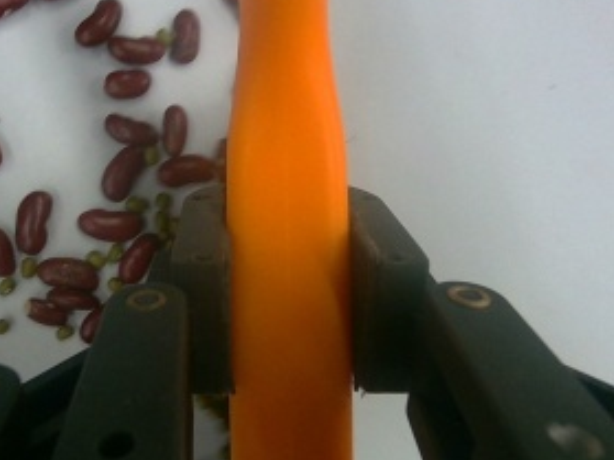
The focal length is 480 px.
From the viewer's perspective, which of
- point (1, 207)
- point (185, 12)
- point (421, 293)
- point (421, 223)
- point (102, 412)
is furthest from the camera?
point (421, 223)

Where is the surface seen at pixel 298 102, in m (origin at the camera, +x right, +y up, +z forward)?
(-0.002, 0.019, 0.072)

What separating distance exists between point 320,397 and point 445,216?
0.419 ft

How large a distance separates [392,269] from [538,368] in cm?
2.0

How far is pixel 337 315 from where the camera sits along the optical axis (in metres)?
0.07

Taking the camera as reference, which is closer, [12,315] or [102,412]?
[102,412]

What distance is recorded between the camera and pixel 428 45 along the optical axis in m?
0.18

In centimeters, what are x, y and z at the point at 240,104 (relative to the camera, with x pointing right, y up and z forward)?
(-1.0, 1.9, 7.3)

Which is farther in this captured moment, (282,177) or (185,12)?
(185,12)

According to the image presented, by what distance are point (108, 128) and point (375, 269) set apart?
97mm

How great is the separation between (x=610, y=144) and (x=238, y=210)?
0.21 meters

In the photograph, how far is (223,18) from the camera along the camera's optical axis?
146 millimetres

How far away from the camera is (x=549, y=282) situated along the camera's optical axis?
20.9 centimetres

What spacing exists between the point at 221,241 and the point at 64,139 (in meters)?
0.08

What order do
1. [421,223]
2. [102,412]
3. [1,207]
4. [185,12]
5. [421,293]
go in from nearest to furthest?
[102,412]
[421,293]
[1,207]
[185,12]
[421,223]

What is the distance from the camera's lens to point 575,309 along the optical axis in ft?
0.71

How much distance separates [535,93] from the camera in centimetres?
20.8

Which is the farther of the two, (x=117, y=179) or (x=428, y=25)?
(x=428, y=25)

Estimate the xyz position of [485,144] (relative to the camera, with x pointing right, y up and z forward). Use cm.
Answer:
(6.8, 3.3, 19.5)

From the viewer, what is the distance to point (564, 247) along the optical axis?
21.4cm

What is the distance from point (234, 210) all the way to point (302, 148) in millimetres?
14

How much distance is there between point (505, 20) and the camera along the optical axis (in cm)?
20.1

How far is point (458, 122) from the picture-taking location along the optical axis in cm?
18.9
